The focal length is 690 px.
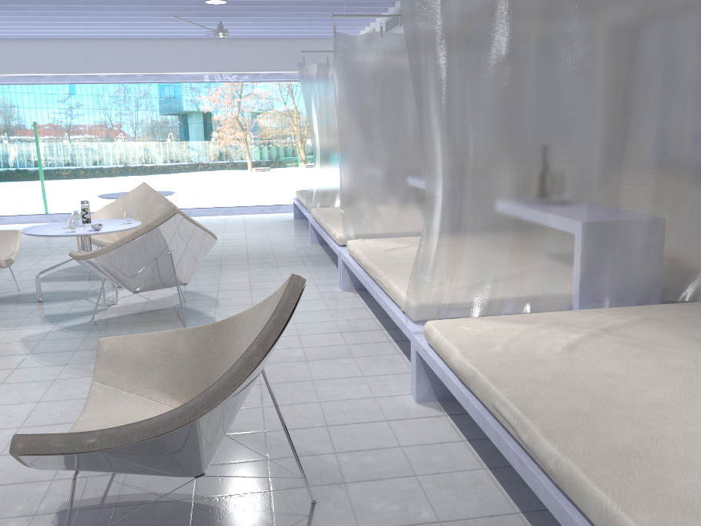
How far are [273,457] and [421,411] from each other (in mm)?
706

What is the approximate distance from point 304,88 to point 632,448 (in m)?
5.96

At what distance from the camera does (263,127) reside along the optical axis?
11.5 meters

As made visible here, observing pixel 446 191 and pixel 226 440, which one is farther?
pixel 446 191

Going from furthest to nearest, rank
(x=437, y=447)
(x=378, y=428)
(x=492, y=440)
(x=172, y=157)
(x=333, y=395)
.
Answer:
(x=172, y=157) → (x=333, y=395) → (x=378, y=428) → (x=437, y=447) → (x=492, y=440)

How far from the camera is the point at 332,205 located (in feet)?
24.0

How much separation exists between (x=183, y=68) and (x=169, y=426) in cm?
857

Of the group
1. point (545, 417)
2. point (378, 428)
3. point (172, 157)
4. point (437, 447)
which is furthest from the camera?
point (172, 157)

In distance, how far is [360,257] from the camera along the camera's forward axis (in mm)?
4417

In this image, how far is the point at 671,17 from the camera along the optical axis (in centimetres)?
294

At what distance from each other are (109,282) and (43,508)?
360 centimetres

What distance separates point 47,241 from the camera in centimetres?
795

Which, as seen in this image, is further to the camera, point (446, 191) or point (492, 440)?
point (446, 191)

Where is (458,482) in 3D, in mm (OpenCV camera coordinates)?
(366, 745, 2332)

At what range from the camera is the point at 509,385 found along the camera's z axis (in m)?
2.12

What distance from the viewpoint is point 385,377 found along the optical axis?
3339 millimetres

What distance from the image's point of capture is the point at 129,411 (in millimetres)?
2256

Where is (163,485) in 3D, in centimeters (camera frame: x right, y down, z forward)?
(-64, 76, 236)

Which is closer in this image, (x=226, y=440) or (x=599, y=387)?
(x=599, y=387)

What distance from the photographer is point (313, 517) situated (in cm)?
214

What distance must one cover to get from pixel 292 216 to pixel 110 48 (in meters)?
3.31

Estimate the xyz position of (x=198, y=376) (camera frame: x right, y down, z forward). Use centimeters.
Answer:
(-53, 39, 239)

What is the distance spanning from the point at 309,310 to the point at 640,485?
128 inches
